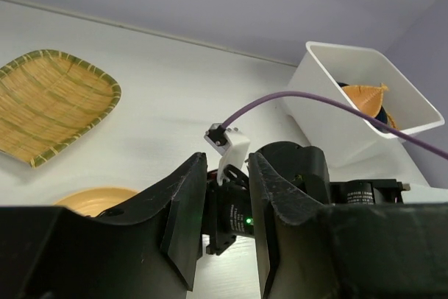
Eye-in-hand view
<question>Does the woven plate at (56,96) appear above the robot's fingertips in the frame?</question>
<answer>yes</answer>
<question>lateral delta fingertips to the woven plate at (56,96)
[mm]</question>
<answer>289 millimetres left</answer>
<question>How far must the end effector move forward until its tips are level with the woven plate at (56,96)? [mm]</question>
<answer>approximately 251 millimetres</answer>
